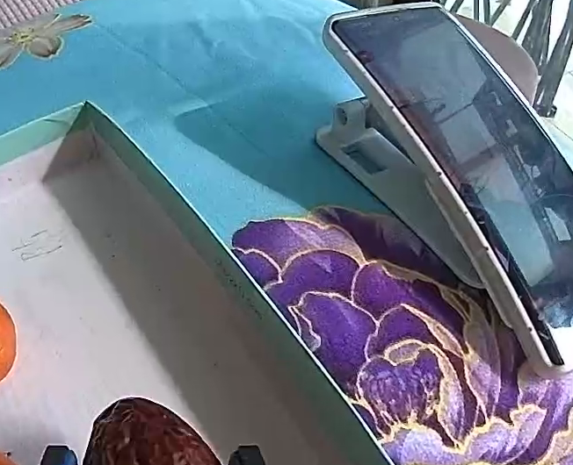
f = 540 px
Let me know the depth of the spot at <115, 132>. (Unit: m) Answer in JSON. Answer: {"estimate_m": 0.207}
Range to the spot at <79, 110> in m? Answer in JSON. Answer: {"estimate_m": 0.216}
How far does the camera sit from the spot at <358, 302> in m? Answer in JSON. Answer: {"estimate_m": 0.186}
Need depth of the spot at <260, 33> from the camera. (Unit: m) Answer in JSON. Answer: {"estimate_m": 0.318}
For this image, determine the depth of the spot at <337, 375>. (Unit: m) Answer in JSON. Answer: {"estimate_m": 0.169}
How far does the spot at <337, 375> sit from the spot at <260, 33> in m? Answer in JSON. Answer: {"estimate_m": 0.226}
